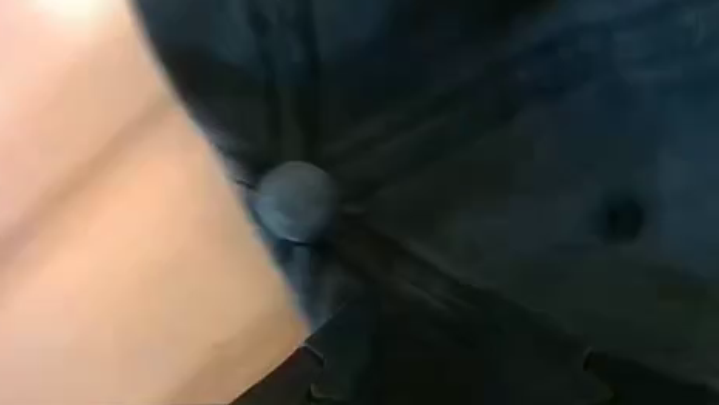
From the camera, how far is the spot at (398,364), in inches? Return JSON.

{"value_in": 4.5}

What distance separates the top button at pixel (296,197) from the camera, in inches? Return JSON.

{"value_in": 4.8}

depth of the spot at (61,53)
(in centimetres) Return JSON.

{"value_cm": 15.5}

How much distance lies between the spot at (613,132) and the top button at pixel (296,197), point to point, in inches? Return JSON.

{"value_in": 3.3}

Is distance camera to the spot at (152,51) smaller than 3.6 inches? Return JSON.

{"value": false}

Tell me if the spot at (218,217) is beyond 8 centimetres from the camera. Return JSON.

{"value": true}

